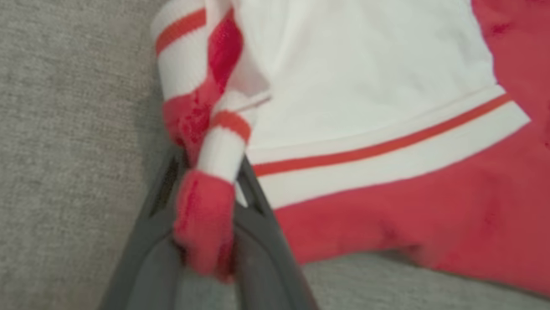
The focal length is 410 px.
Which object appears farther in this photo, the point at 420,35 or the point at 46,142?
the point at 420,35

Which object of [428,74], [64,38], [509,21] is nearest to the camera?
[64,38]

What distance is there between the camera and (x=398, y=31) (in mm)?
152

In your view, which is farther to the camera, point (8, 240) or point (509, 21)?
point (509, 21)

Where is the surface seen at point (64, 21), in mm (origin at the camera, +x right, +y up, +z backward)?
(-62, 39, -111)

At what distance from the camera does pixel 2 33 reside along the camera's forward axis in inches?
3.99

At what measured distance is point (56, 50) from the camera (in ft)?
0.351

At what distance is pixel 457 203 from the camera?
146 millimetres

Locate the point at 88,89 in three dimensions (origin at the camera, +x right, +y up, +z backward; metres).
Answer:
(-0.052, 0.018, -0.108)

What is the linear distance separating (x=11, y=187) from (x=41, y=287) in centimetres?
2.5

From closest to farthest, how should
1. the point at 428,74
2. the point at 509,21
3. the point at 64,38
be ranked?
the point at 64,38 < the point at 428,74 < the point at 509,21

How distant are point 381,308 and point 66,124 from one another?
10.5 centimetres

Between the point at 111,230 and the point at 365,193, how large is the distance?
0.075m

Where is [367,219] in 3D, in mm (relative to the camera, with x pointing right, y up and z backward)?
(27, -19, -127)

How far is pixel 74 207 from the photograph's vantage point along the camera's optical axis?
97 millimetres

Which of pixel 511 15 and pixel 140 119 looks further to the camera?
pixel 511 15

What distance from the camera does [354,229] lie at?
12.6 centimetres

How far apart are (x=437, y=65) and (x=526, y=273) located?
80 millimetres

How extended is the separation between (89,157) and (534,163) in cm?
16.3

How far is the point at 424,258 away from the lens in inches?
5.48

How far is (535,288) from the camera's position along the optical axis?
161 mm

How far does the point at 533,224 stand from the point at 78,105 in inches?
6.46

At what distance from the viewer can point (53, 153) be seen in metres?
0.098
